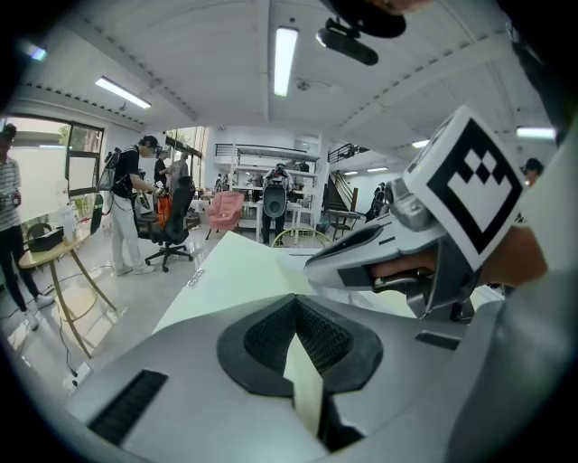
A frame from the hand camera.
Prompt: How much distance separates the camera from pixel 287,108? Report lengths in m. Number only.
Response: 2.41

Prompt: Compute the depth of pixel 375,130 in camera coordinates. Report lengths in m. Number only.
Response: 2.64

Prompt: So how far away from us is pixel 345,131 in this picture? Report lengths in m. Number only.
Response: 2.79

